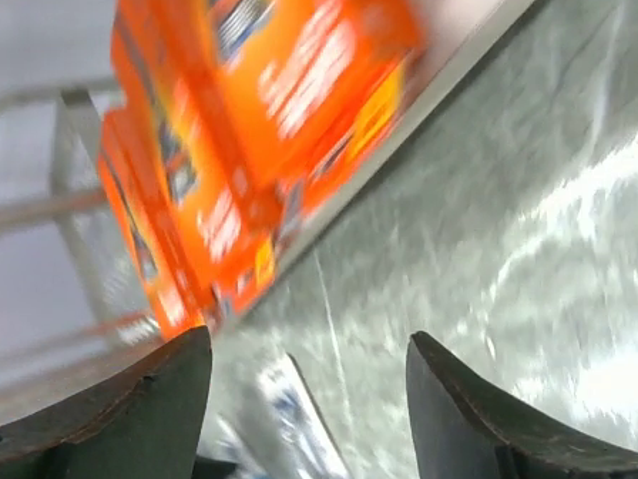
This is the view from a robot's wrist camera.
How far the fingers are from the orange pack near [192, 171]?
198 mm
